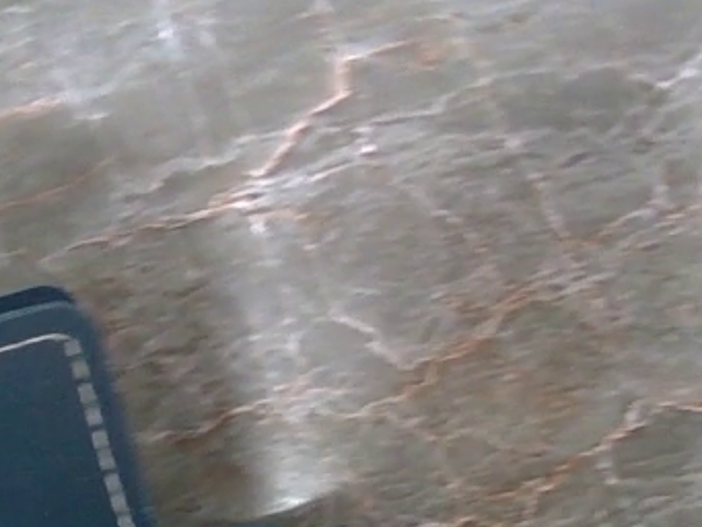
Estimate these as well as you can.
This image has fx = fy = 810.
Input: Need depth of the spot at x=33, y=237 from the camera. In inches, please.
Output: 4.8 inches.
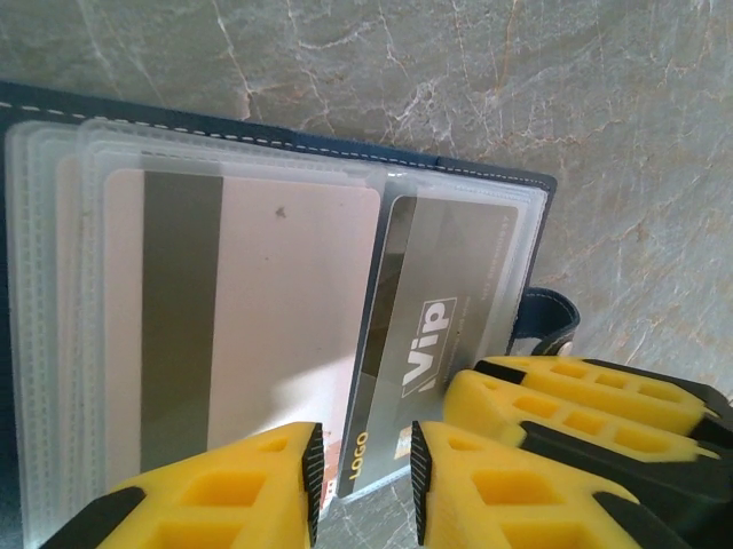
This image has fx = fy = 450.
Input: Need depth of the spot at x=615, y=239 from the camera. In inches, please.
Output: 8.1 inches.
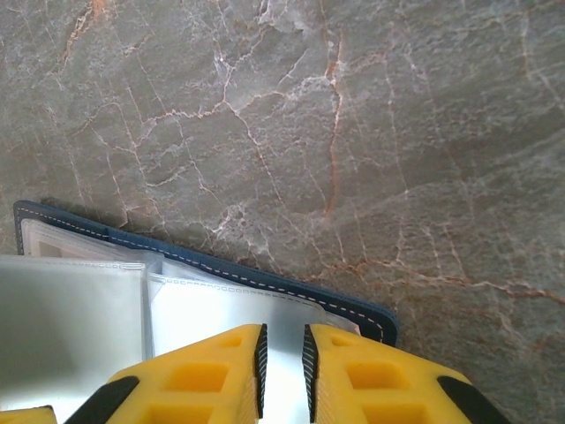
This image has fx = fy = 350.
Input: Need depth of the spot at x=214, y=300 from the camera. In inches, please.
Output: 4.1 inches.
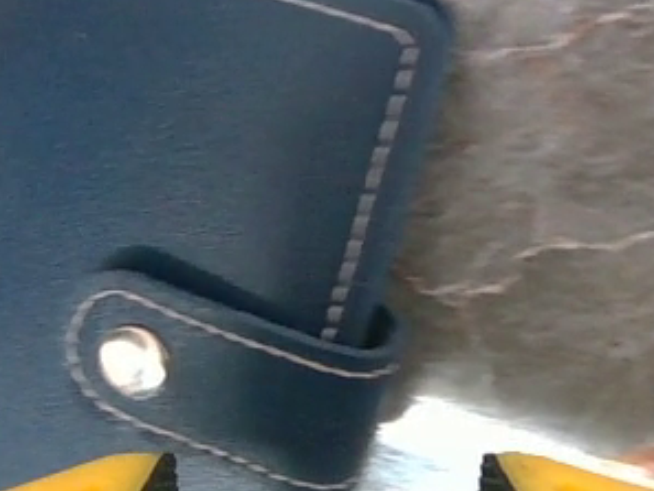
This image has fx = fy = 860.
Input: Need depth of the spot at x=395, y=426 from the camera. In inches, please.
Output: 4.9 inches.
